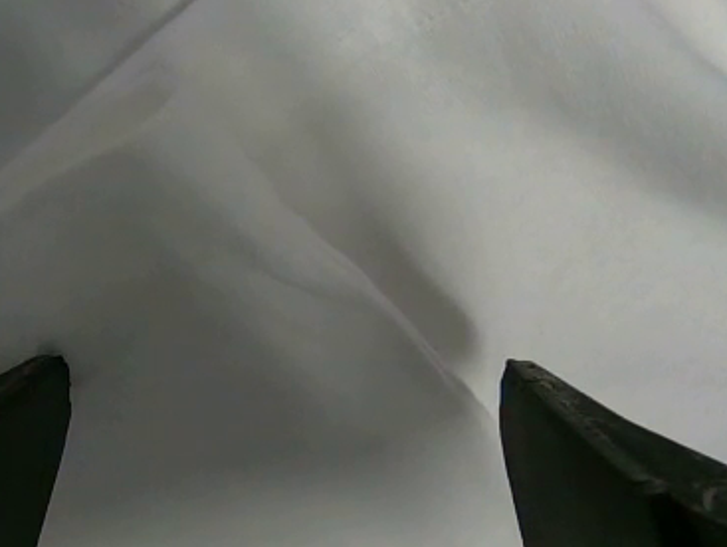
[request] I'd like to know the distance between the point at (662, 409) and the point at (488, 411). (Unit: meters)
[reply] 0.045 m.
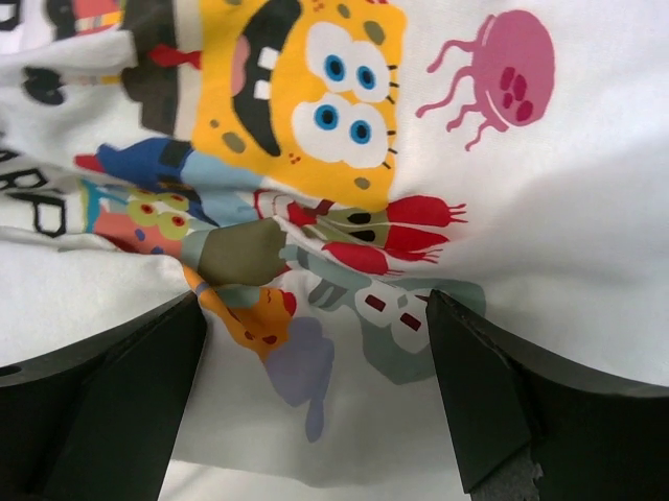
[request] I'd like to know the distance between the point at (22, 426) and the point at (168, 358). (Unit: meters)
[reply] 0.054 m.
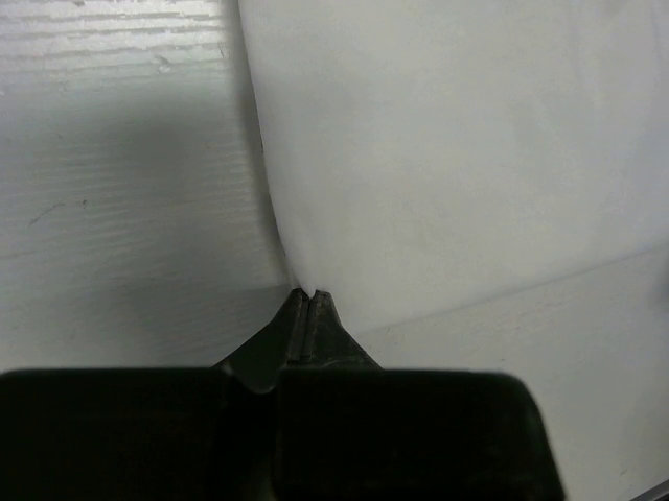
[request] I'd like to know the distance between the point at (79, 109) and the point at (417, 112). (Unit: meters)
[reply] 0.104 m.
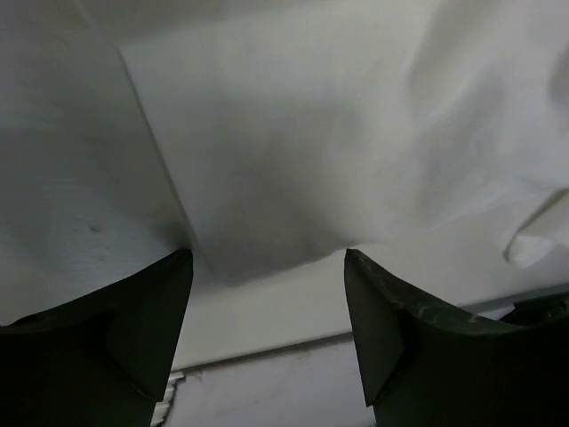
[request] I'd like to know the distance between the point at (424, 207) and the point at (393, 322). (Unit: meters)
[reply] 0.128 m.
